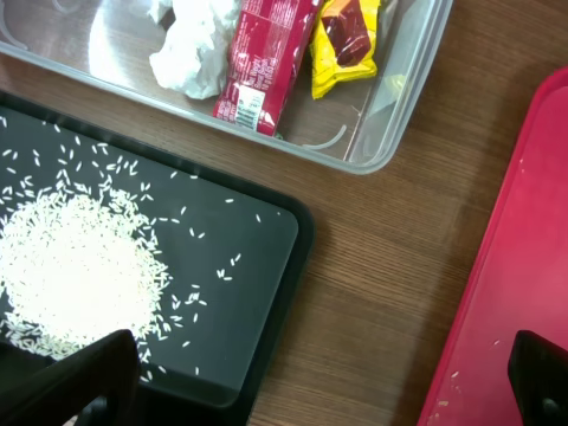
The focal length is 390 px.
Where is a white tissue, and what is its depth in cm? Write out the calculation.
Pixel: (188, 64)
Opposite edges: (166, 38), (226, 51)
Size in the image = √((226 − 166)² + (51 − 38)²) = 61 px
True size ≈ 3.8 cm
Distance = focal length × true size ÷ size in the image = 390 × 3.8 ÷ 61 = 24.3 cm
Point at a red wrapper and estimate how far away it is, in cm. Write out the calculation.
Pixel: (275, 25)
Opposite edges: (231, 46), (297, 68)
Size in the image = √((297 − 231)² + (68 − 46)²) = 70 px
True size ≈ 4.6 cm
Distance = focal length × true size ÷ size in the image = 390 × 4.6 ÷ 70 = 25.6 cm
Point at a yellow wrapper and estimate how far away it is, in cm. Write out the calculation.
Pixel: (343, 45)
Opposite edges: (311, 49), (374, 49)
Size in the image = 374 − 311 = 63 px
True size ≈ 4.5 cm
Distance = focal length × true size ÷ size in the image = 390 × 4.5 ÷ 63 = 27.9 cm
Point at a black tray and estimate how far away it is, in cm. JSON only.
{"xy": [186, 398], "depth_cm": 29.3}
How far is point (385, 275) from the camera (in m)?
0.31
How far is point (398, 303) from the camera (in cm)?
31.4
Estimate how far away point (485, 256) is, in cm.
31.8
